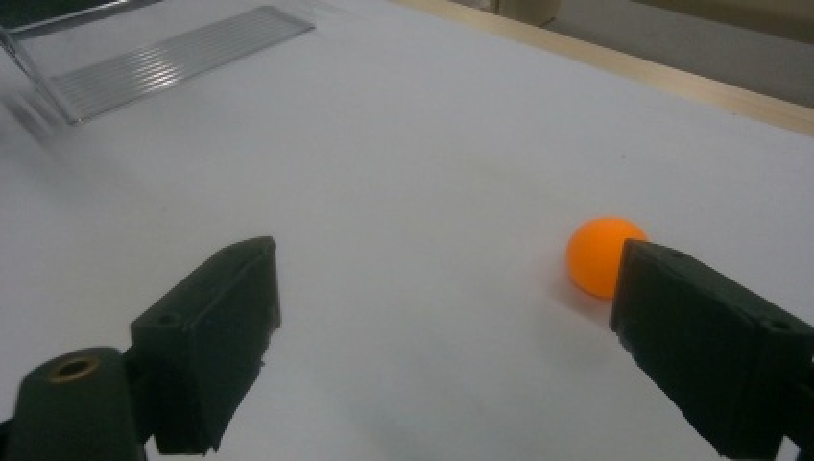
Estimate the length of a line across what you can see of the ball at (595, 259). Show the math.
Actual size ≈ 4.2 cm
Edges: (579, 289), (619, 218)
Size in the image = √((619 − 579)² + (289 − 218)²) = 81 px
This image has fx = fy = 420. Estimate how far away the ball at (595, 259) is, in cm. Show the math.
Depth = focal length × actual size / size in the image = 420 × 4.2 / 81 = 21.8 cm
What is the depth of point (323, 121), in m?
0.334
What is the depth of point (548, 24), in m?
2.035
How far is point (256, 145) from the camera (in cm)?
31.3
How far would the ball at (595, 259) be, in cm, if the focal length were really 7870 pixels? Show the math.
Depth = focal length × actual size / size in the image = 7870 × 4.2 / 81 = 408.1 cm
